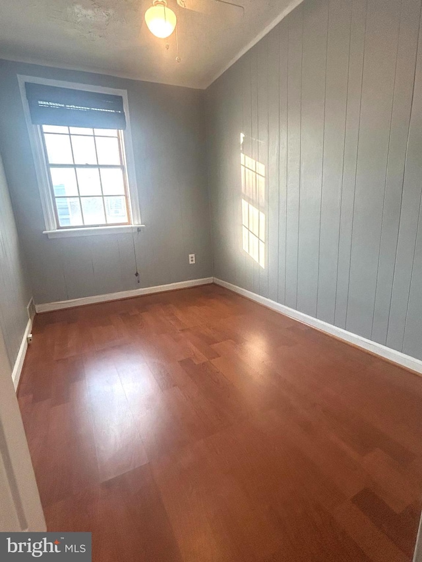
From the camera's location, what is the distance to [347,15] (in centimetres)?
172

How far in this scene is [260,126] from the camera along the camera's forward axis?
2.57m

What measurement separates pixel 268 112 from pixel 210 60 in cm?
101

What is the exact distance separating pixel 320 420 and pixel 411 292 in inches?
38.7

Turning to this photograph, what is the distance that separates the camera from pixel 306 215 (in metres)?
2.26

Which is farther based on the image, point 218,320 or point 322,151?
point 218,320

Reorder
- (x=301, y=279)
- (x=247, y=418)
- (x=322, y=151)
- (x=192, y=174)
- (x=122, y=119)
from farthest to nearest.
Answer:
1. (x=192, y=174)
2. (x=122, y=119)
3. (x=301, y=279)
4. (x=322, y=151)
5. (x=247, y=418)

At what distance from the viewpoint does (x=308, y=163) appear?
216 cm

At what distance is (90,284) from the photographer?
126 inches

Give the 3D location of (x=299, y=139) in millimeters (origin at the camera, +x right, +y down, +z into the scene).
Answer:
(724, -1167, 2205)

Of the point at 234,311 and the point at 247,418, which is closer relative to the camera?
the point at 247,418

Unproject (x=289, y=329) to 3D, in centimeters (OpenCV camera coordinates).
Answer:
(69, 43, 234)

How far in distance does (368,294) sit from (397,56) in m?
1.41

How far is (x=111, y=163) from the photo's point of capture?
10.3 feet

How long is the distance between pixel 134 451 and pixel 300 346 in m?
1.36

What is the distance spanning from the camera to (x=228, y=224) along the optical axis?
11.2 ft

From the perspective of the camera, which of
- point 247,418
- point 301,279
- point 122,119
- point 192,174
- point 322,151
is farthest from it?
point 192,174

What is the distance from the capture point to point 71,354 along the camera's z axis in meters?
2.11

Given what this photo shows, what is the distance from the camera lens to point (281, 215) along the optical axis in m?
2.51

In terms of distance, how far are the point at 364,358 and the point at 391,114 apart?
155 centimetres

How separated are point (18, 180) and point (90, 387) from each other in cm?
232

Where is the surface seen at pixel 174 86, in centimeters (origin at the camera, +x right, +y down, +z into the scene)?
(-44, -234, 323)
